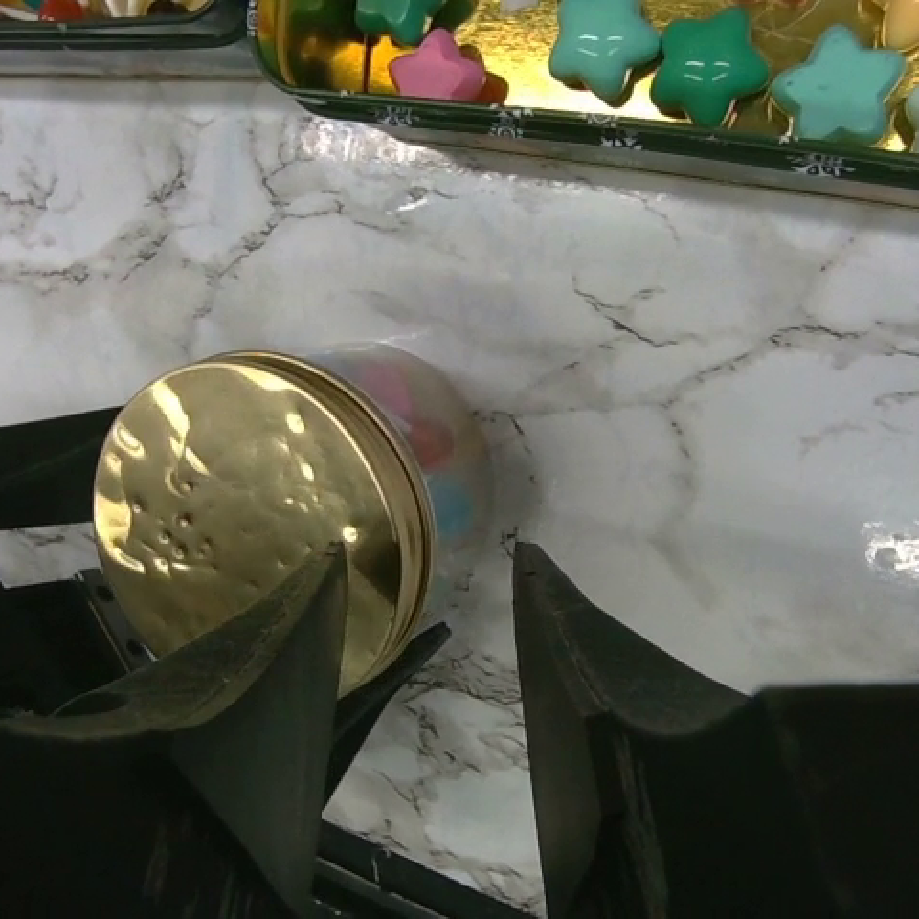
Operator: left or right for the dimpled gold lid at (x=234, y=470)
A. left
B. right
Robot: A
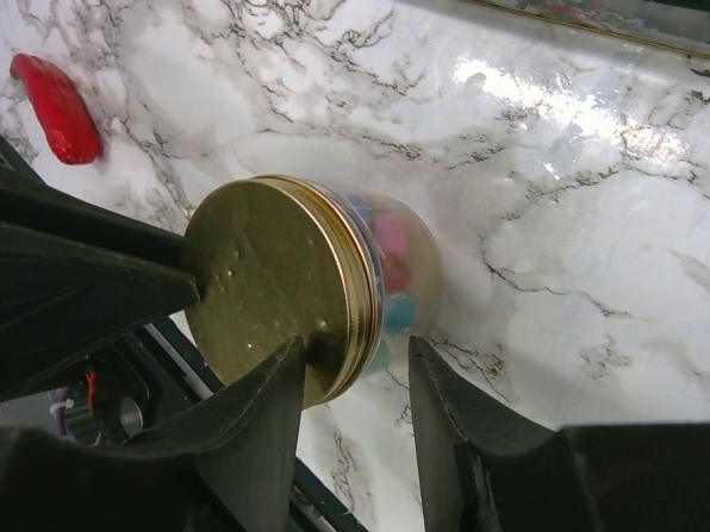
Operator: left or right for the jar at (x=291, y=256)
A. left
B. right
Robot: A
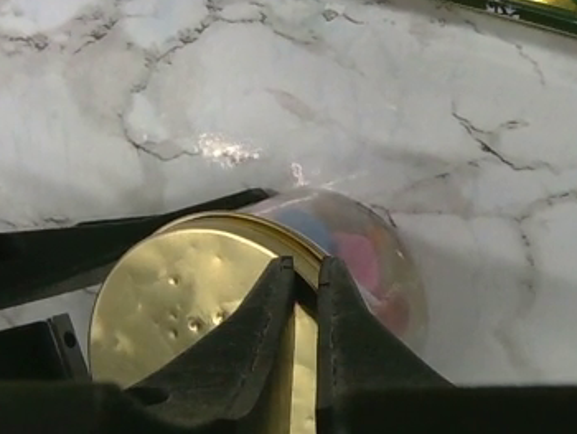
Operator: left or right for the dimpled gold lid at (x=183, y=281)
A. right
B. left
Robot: B
